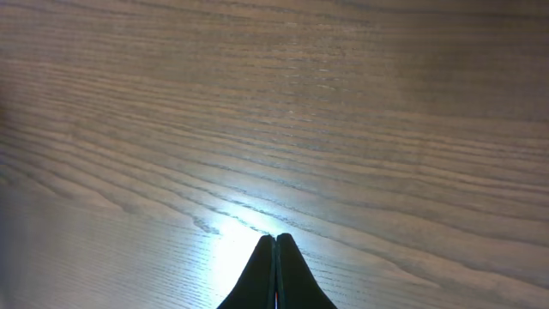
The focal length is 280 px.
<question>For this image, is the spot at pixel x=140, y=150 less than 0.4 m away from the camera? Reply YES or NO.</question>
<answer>YES</answer>
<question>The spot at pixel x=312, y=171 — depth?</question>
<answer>0.226 m</answer>
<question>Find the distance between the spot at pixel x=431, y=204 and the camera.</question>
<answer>0.206 m</answer>
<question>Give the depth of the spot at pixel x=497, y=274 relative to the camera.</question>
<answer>0.198 m</answer>
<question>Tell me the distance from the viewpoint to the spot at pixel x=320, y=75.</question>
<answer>0.218 m</answer>
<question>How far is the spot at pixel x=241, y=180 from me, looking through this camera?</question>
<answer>0.242 m</answer>
